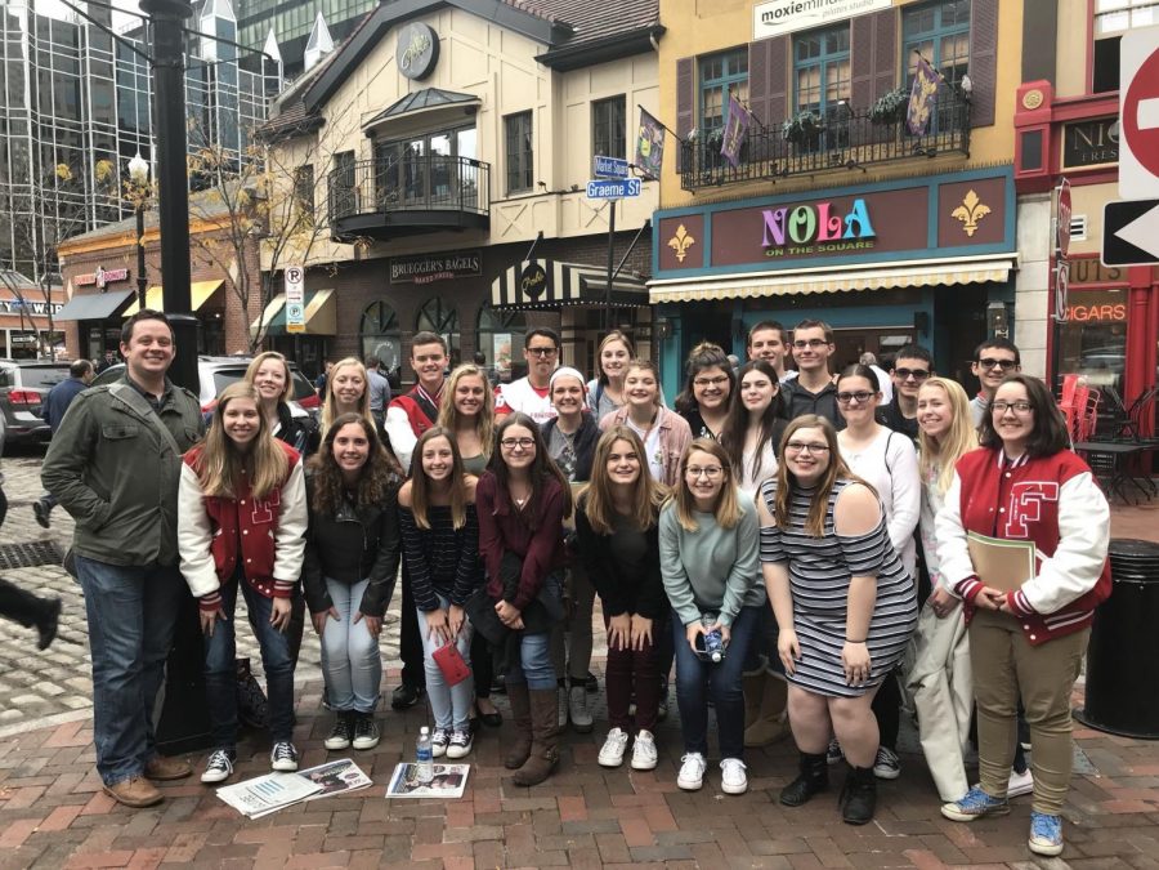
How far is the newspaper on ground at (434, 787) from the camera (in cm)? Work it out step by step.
Endpoints: (389, 780), (466, 780)
Actual size ≈ 33.7 cm
Size in the image = 466 − 389 = 77 px
Focal length ≈ 870 px
Depth = focal length × actual size ÷ size in the image = 870 × 33.7 ÷ 77 = 380.8 cm
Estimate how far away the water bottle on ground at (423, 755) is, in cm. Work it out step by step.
Endpoints: (425, 725), (424, 785)
Actual size ≈ 26.6 cm
Size in the image = √((425 − 424)² + (785 − 725)²) = 60 px
Depth = focal length × actual size ÷ size in the image = 870 × 26.6 ÷ 60 = 385.7 cm
